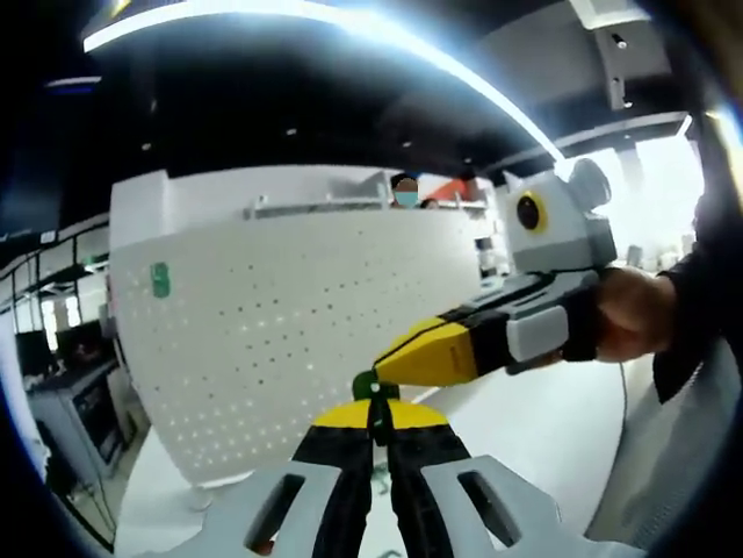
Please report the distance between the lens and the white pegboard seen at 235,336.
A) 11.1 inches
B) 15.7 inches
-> A
